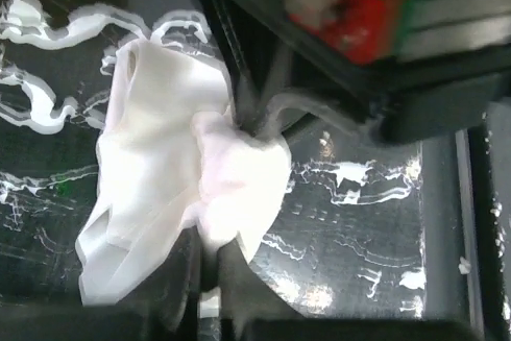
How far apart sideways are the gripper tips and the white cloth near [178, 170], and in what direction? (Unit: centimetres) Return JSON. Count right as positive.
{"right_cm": -1.4}

